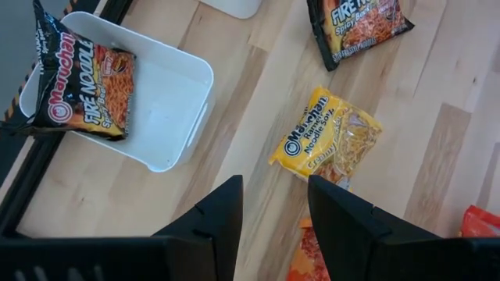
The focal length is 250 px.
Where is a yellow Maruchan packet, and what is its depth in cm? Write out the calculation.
Pixel: (329, 143)
Edges: (305, 178), (350, 105)
Size in the image = sqrt((350 - 305)^2 + (178 - 105)^2) = 86 px
Physical size ≈ 11.9 cm
Distance = focal length * physical size / size in the image = 250 * 11.9 / 86 = 34.6 cm
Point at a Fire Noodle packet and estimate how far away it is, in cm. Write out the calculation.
Pixel: (86, 86)
Edges: (40, 68), (132, 73)
Size in the image = sqrt((132 - 40)^2 + (73 - 68)^2) = 92 px
Physical size ≈ 10.9 cm
Distance = focal length * physical size / size in the image = 250 * 10.9 / 92 = 29.6 cm
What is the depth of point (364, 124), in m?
0.34
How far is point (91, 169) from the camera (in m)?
0.36
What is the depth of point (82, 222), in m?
0.35
